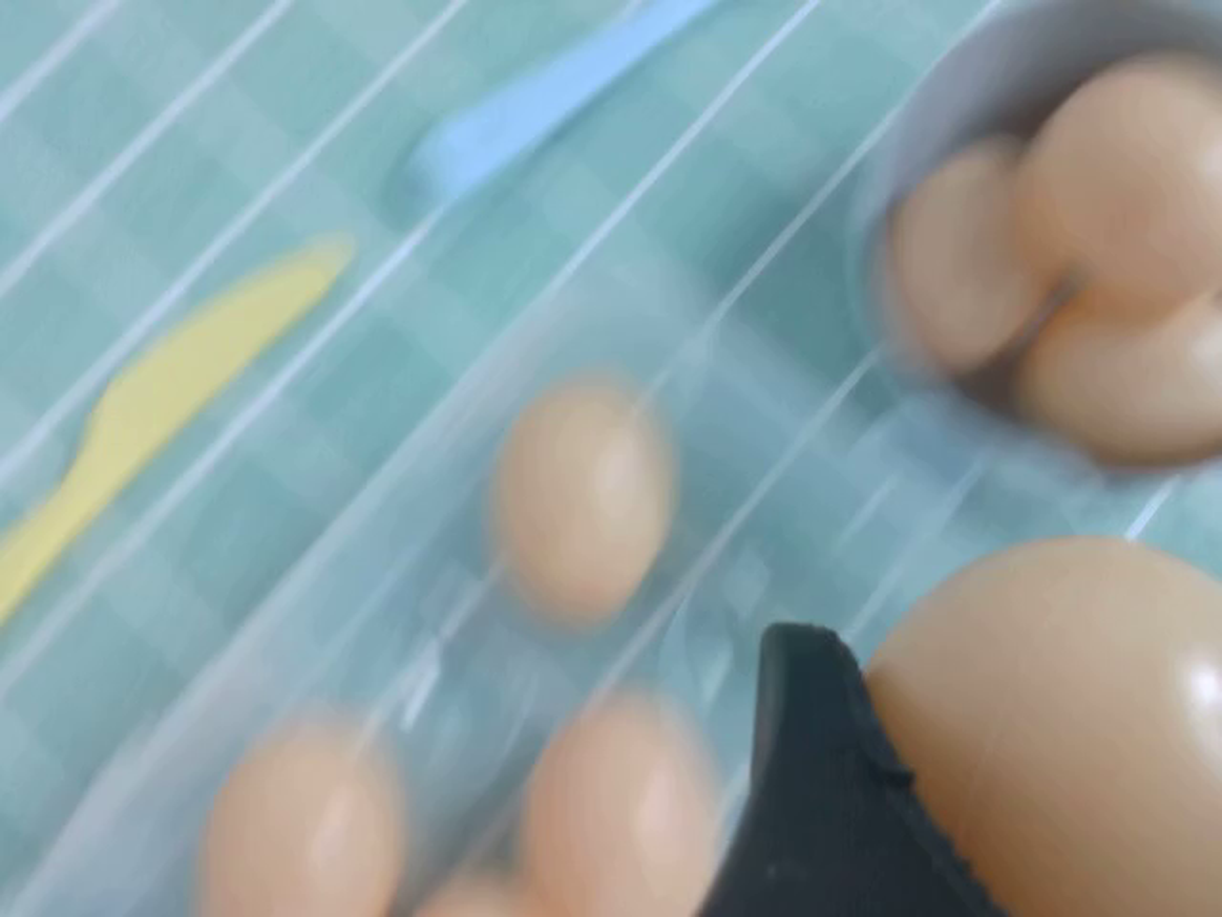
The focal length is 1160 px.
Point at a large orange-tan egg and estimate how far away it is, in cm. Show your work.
Position in the image: (583, 488)
Opposite edges: (493, 500), (673, 500)
Span in pixels = 673 − 493 = 180 px
Real span ≈ 4.4 cm
Depth = focal length × real span ÷ span in pixels = 1160 × 4.4 ÷ 180 = 28.4 cm
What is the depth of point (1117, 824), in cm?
10.0
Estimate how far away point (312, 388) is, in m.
0.32
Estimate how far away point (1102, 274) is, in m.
0.26
